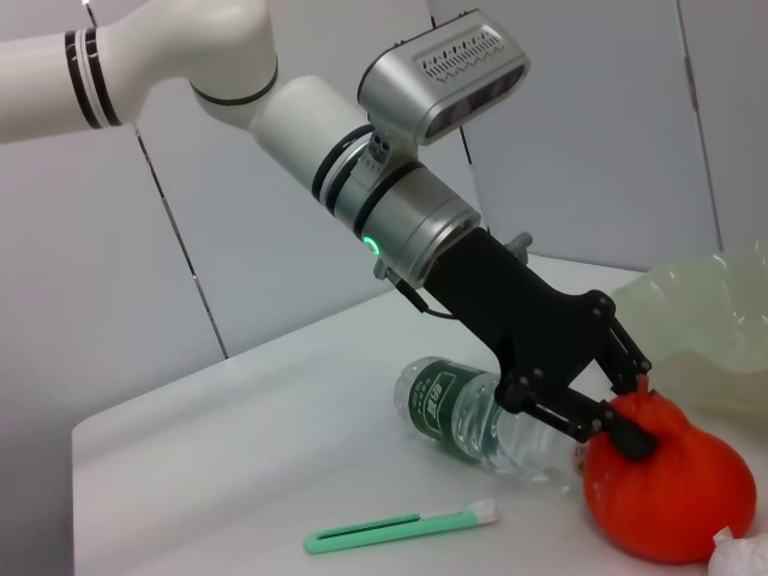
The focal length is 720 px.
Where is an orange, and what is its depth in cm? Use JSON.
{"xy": [672, 486], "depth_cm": 35.7}
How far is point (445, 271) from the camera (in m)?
0.401
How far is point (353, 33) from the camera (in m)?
0.932
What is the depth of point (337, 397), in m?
0.709
